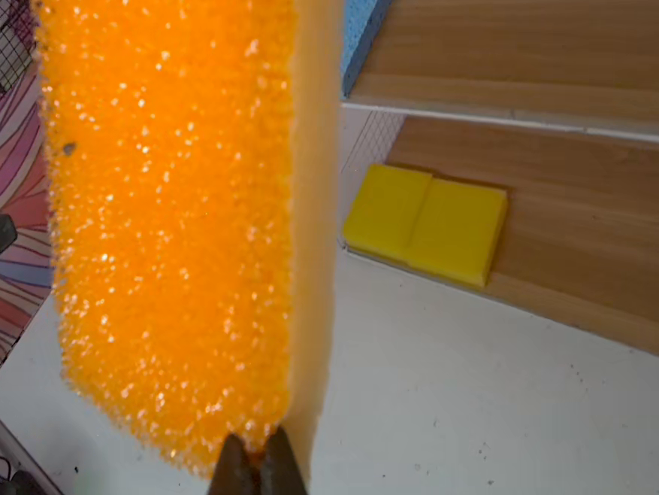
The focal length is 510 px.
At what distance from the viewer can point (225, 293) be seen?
0.087 meters

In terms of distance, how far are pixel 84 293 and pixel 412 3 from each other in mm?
316

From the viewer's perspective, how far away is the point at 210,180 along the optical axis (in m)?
0.082

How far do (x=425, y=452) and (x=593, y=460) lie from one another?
120 millimetres

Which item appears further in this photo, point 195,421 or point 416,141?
point 416,141

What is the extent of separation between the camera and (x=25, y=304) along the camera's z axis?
2.432ft

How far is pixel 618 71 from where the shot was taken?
27.1 centimetres

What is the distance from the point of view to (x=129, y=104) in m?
0.087

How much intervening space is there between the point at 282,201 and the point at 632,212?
49.0cm

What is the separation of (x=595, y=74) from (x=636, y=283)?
0.243m

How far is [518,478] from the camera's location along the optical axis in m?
0.443

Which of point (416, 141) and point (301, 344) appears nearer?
point (301, 344)

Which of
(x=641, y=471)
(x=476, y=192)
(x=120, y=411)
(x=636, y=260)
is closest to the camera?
(x=120, y=411)

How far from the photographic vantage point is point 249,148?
0.254 feet

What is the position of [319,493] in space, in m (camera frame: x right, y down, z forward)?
(-0.015, 0.197, 0.481)

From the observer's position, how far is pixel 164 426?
0.102m

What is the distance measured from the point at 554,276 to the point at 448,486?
188 millimetres

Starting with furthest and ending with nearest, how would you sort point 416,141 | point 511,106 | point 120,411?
point 416,141, point 511,106, point 120,411

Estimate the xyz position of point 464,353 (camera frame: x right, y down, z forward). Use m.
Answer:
(0.114, 0.084, 0.494)

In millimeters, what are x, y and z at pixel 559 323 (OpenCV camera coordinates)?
(188, 56, 481)

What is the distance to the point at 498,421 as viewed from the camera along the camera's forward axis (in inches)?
18.28

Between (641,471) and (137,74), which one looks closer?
(137,74)
